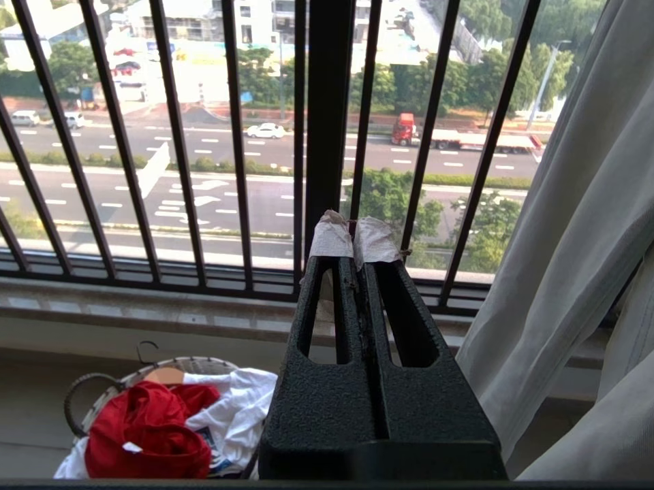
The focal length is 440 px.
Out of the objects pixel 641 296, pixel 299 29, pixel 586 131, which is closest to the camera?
pixel 641 296

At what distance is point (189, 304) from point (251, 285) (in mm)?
193

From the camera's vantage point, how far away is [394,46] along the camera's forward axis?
827 mm

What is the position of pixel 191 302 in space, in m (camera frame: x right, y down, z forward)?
(-0.384, 0.163, 1.251)

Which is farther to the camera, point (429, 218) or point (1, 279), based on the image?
point (1, 279)

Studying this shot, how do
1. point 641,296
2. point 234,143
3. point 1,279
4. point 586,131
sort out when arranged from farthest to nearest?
1. point 1,279
2. point 234,143
3. point 586,131
4. point 641,296

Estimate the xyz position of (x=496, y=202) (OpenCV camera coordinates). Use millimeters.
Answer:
(391, -98, 1036)

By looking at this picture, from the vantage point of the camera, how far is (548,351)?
1.675 feet

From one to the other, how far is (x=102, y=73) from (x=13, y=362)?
102.9cm

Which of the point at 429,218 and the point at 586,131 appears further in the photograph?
the point at 429,218

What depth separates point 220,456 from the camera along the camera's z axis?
2.814ft

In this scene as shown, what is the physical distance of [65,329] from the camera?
1.26 meters

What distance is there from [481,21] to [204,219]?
2.470ft

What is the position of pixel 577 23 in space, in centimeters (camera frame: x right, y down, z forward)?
(43.4, -38.5, 78.1)

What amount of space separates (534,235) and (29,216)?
1215 millimetres

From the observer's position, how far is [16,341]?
1328mm

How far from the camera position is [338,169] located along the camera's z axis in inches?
39.91

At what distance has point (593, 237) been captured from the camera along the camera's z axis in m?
0.44

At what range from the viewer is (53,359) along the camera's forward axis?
4.489ft

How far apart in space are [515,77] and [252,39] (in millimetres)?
493

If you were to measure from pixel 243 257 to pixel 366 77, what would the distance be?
545mm

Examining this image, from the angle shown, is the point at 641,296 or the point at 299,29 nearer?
the point at 641,296

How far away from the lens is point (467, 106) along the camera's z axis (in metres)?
0.89
